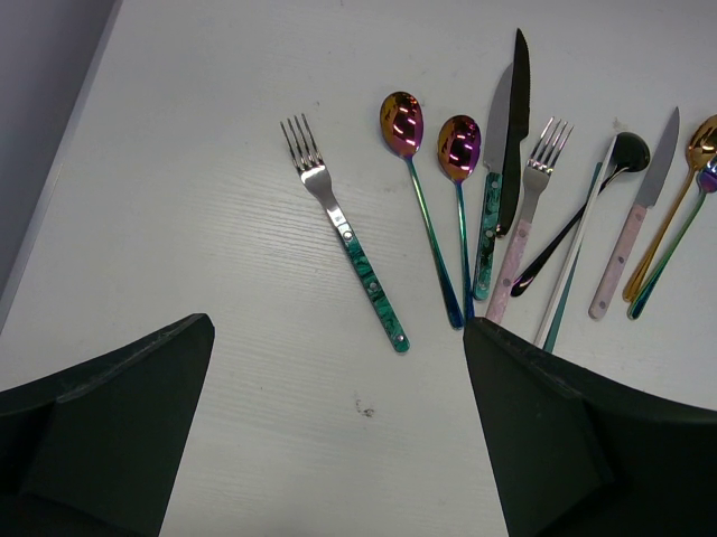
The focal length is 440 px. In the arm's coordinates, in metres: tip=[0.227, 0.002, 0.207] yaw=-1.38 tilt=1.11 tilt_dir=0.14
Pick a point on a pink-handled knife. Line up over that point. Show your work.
Pink-handled knife: pixel (653, 181)
Where the gripper would land: (320, 354)
Gap right in the image ≈ 0.305 m
Gap up in the image ≈ 0.158 m
Image right, in the arm's axes = (cos(yaw), sin(yaw)) = (cos(-1.38), sin(-1.38)) = (0.190, -0.982)
Image up, in the arm's axes = (-sin(yaw), cos(yaw)) = (0.982, 0.190)
Move = gap right · image right + gap up · image up = 0.305 · (0.190, -0.982) + 0.158 · (0.982, 0.190) = (0.213, -0.269) m
New position = tip + move = (0.227, 0.002) + (0.213, -0.269) = (0.440, -0.267) m
Distance to move = √(0.213² + (-0.269)²) = 0.343 m
Lined up before moving (within 0.02 m)? 0.343 ≥ 0.02, so no
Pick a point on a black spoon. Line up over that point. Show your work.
Black spoon: pixel (631, 153)
Where the gripper would land: (320, 354)
Gap right in the image ≈ 0.278 m
Gap up in the image ≈ 0.180 m
Image right, in the arm's axes = (cos(yaw), sin(yaw)) = (cos(-1.38), sin(-1.38)) = (0.190, -0.982)
Image up, in the arm's axes = (-sin(yaw), cos(yaw)) = (0.982, 0.190)
Move = gap right · image right + gap up · image up = 0.278 · (0.190, -0.982) + 0.180 · (0.982, 0.190) = (0.230, -0.239) m
New position = tip + move = (0.227, 0.002) + (0.230, -0.239) = (0.457, -0.237) m
Distance to move = √(0.230² + (-0.239)²) = 0.332 m
Lined up before moving (within 0.02 m)? 0.332 ≥ 0.02, so no
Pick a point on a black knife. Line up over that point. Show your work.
Black knife: pixel (519, 118)
Where the gripper would land: (320, 354)
Gap right in the image ≈ 0.177 m
Gap up in the image ≈ 0.213 m
Image right, in the arm's axes = (cos(yaw), sin(yaw)) = (cos(-1.38), sin(-1.38)) = (0.190, -0.982)
Image up, in the arm's axes = (-sin(yaw), cos(yaw)) = (0.982, 0.190)
Move = gap right · image right + gap up · image up = 0.177 · (0.190, -0.982) + 0.213 · (0.982, 0.190) = (0.243, -0.133) m
New position = tip + move = (0.227, 0.002) + (0.243, -0.133) = (0.470, -0.131) m
Distance to move = √(0.243² + (-0.133)²) = 0.277 m
Lined up before moving (within 0.02 m)? 0.277 ≥ 0.02, so no
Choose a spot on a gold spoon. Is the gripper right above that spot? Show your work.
Gold spoon: pixel (702, 144)
Where the gripper would land: (320, 354)
Gap right in the image ≈ 0.350 m
Gap up in the image ≈ 0.191 m
Image right, in the arm's axes = (cos(yaw), sin(yaw)) = (cos(-1.38), sin(-1.38)) = (0.190, -0.982)
Image up, in the arm's axes = (-sin(yaw), cos(yaw)) = (0.982, 0.190)
Move = gap right · image right + gap up · image up = 0.350 · (0.190, -0.982) + 0.191 · (0.982, 0.190) = (0.254, -0.307) m
New position = tip + move = (0.227, 0.002) + (0.254, -0.307) = (0.481, -0.305) m
Distance to move = √(0.254² + (-0.307)²) = 0.398 m
Lined up (within 0.02 m)? 0.398 ≥ 0.02, so no
